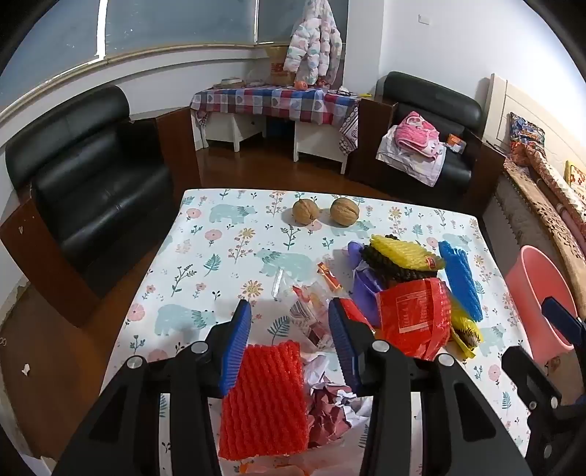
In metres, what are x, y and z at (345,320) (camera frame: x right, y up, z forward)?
(0.024, -0.032, 0.094)

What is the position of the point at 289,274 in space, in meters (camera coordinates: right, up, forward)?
(-0.002, -0.028, 0.242)

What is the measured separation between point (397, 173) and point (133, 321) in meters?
1.358

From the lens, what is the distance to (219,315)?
0.668ft

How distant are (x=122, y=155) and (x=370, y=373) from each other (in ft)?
4.318

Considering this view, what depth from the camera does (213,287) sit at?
225 mm

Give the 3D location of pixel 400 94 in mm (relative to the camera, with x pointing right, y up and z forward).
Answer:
(794, 1124, 1220)

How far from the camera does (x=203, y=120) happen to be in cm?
157.9

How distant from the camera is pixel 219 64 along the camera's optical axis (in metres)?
1.417

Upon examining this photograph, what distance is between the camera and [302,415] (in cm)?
11.0

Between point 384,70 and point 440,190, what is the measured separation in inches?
43.78

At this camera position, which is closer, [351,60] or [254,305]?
[254,305]

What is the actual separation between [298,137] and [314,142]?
4.64 inches

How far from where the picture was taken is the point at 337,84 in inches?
58.61

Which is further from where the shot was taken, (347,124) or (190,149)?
(347,124)

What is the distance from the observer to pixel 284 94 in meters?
1.183

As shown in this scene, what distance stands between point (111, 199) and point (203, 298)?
75.1cm

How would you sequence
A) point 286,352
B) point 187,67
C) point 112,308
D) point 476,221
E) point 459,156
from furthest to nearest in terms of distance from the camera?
point 187,67 → point 459,156 → point 112,308 → point 476,221 → point 286,352

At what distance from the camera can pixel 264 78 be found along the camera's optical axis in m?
1.549

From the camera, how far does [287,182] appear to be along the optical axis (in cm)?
135.1

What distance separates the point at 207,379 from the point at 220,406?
118mm

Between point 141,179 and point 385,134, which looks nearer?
point 141,179

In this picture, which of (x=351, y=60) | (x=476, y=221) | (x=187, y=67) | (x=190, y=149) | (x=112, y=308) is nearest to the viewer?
(x=476, y=221)
